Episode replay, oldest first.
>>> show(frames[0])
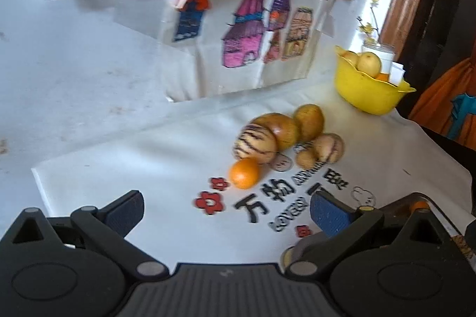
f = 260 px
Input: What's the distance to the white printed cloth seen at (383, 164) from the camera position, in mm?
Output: 402 mm
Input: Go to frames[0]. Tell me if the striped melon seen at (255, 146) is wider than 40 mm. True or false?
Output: true
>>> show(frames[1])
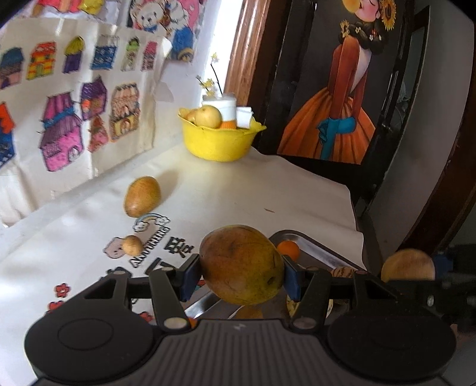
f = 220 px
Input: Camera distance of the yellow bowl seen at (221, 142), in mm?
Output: 466 mm
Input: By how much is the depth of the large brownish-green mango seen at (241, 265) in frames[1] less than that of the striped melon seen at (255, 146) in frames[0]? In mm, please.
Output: 184 mm
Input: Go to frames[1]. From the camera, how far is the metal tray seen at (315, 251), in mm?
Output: 326 mm
